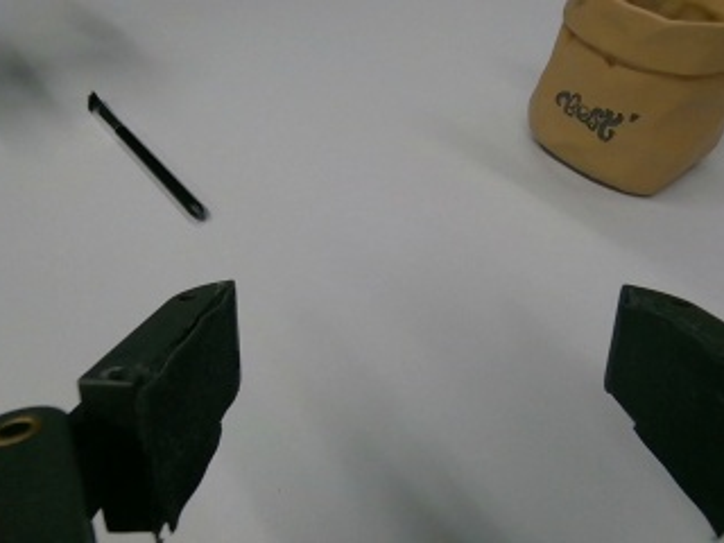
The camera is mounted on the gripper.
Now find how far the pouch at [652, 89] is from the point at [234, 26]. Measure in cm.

approximately 31.3 cm

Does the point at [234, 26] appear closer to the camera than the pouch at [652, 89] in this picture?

nope

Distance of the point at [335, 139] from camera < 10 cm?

nope

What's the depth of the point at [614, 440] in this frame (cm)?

approximately 14.8 cm

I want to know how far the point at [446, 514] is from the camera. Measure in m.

approximately 0.140 m

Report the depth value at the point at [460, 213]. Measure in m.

approximately 0.219 m

